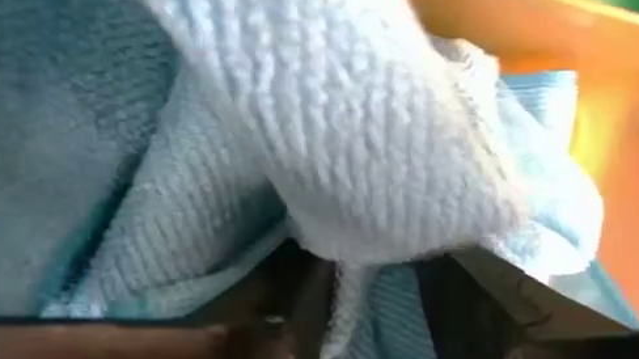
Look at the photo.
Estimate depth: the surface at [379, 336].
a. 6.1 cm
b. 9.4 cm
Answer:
b.
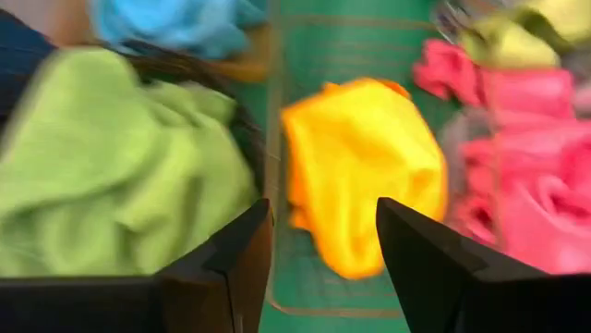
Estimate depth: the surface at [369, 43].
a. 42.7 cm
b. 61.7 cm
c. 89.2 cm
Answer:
a.
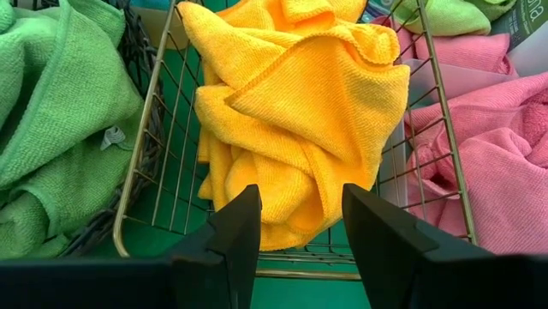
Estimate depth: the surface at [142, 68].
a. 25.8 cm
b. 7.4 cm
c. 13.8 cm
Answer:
a.
